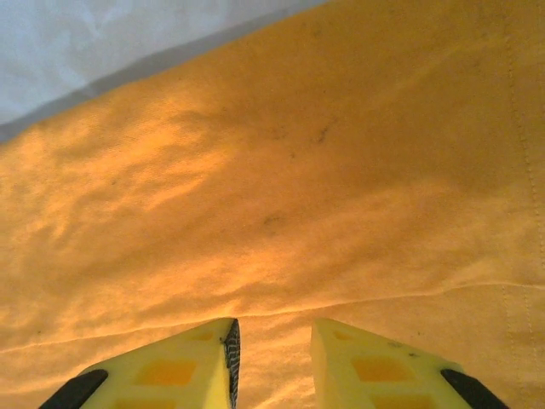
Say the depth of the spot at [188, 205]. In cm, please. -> Approx. 14.6 centimetres.
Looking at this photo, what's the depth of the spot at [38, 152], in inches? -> Approx. 6.0 inches.
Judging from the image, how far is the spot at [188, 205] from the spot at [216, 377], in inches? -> Approx. 3.6 inches.
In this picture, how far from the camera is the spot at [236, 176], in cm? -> Approx. 13.7 centimetres.
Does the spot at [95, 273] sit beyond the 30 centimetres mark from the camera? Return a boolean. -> False
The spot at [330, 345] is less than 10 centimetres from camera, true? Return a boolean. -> True
